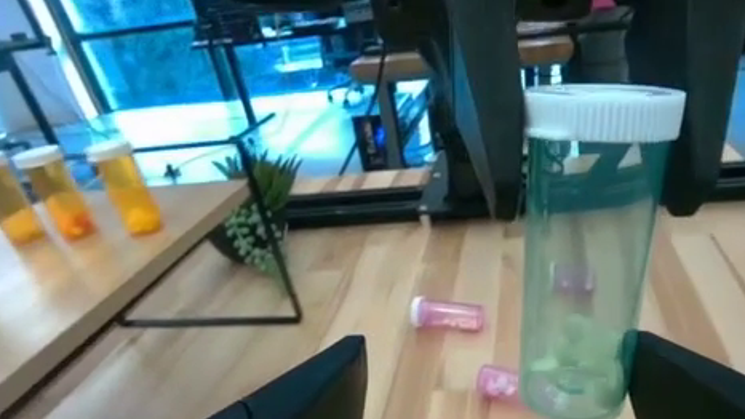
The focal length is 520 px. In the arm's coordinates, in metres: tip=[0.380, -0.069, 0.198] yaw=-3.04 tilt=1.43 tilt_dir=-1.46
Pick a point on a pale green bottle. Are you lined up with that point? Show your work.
Pale green bottle: at (589, 255)
Going straight down, the gripper lands at: (494, 357)
Error right in the picture ≈ 0.017 m
Error up in the picture ≈ -0.008 m (measured parallel to the ground, though from here the point appears above the landing spot)
Picture right, in the arm's axes = (cos(yaw), sin(yaw)) = (cos(-3.04), sin(-3.04)) = (-0.995, -0.101)
Picture up, in the arm's axes = (-sin(yaw), cos(yaw)) = (0.101, -0.995)
Move = error right · picture right + error up · picture up = 0.017 · (-0.995, -0.101) + (-0.008) · (0.101, -0.995) = (-0.018, 0.006) m
Target = tip + move = (0.380, -0.069) + (-0.018, 0.006) = (0.362, -0.063) m
Distance to move = √((-0.018)² + 0.006²) = 0.019 m
Lined up (within 0.02 m)? 0.019 < 0.02, so yes
